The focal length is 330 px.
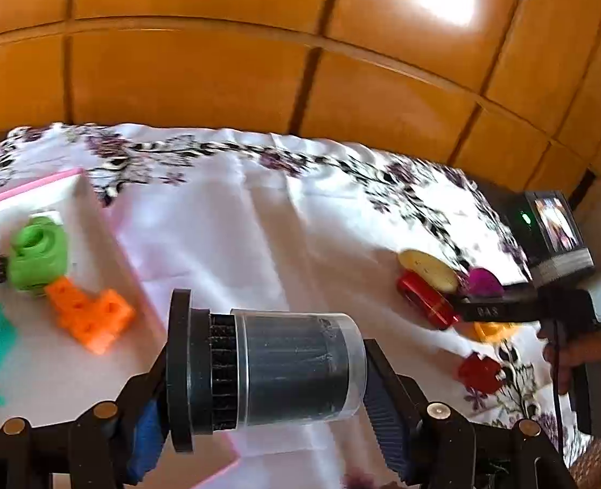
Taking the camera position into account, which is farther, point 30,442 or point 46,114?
point 46,114

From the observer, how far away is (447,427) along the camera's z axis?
0.066m

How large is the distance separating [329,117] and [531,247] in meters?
0.437

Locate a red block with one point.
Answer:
(481, 371)

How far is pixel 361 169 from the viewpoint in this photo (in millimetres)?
488

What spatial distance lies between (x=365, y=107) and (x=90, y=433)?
612 mm

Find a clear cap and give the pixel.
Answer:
(273, 371)

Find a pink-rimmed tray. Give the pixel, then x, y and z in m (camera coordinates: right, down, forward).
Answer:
[4, 199], at (-0.285, -0.049, 0.224)

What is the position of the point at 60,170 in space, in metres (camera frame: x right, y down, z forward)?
(-0.273, -0.090, 0.302)

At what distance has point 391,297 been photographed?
0.316 m

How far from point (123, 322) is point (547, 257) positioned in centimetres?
30.3

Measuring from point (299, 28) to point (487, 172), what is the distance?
608 mm

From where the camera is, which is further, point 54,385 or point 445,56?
point 445,56

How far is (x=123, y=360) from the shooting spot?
0.187 metres

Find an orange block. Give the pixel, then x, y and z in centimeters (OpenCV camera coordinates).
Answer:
(90,315), at (-13.4, 4.5, 17.9)

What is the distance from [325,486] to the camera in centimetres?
16.5

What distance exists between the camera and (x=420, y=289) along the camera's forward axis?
309 millimetres

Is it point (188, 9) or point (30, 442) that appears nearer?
point (30, 442)

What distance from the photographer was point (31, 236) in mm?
191

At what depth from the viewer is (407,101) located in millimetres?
573

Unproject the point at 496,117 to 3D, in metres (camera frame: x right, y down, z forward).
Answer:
(0.473, -0.302, 0.648)
